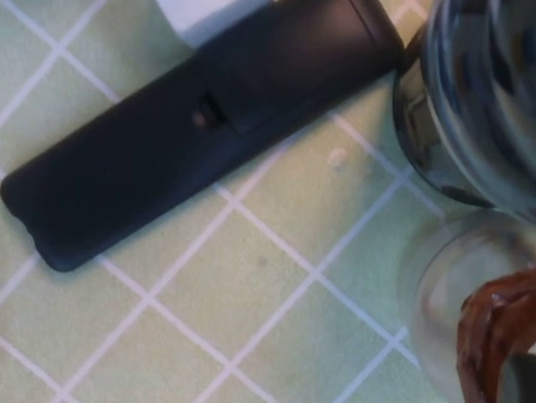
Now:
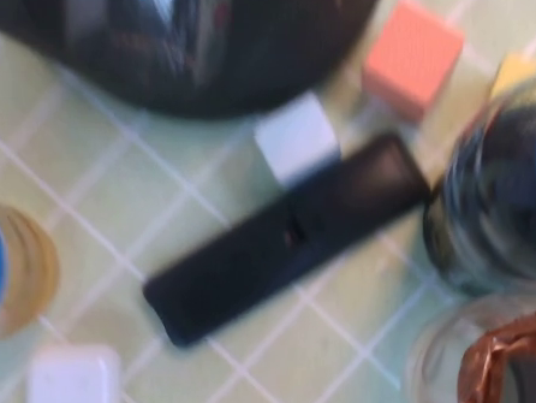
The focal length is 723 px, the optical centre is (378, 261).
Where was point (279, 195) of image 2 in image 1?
[186, 55]
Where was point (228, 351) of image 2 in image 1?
[129, 274]
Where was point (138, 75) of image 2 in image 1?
out of view
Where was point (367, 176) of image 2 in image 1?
[311, 28]
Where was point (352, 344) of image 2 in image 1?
[297, 263]
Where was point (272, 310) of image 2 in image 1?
[186, 219]
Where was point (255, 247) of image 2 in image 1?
[155, 132]
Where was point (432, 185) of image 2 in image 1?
[405, 44]
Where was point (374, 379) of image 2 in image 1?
[327, 308]
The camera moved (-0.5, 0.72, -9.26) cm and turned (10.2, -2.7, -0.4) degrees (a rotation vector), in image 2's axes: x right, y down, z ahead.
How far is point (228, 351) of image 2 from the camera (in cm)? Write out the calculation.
Match in image 1: (129, 274)
Lens distortion: small
With the camera's turn undone = (129, 274) rotated by (-10.2, 2.7, 0.4) degrees = (162, 402)
Shift in x = 162 - 228 = -66 px
Pixels from centre = 162 - 378 = -216 px
Depth = (focal length * move right - pixels from centre * move ahead) / shift = (723 * (-0.5) - (-216) * (-9.26)) / (-66) = (-361.5 - 2000.16) / (-66) = -2361.66 / (-66) = 35.8 cm
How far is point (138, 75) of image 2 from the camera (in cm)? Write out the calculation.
Match in image 1: out of view, so can't triangulate
Depth ~ 33.0 cm
